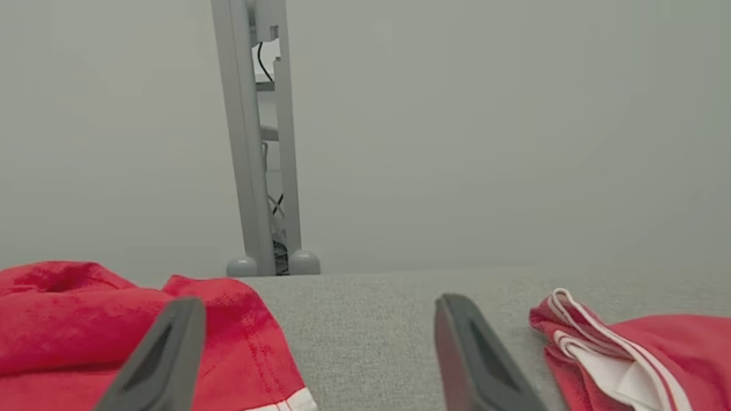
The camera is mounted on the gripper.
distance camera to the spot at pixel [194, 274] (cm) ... 68.2
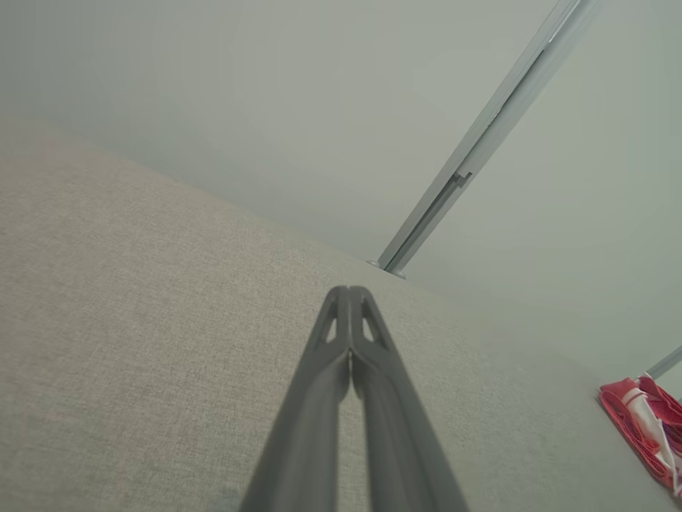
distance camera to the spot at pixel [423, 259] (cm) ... 78.7
